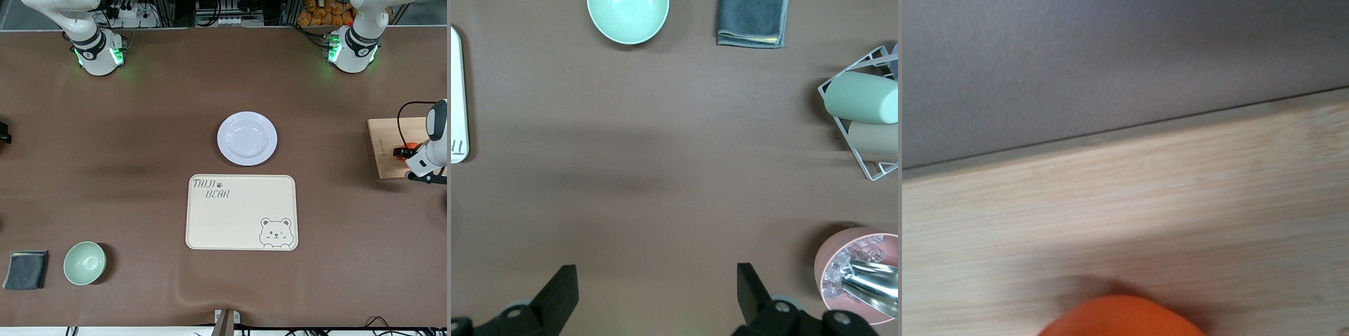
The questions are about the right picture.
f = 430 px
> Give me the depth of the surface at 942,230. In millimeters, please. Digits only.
164
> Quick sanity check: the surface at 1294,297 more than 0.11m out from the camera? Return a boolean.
true
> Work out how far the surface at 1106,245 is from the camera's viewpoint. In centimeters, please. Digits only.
15.3
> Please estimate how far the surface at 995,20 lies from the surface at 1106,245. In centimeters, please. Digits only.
8.2
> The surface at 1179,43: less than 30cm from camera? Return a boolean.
true
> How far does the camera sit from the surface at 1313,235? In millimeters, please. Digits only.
137
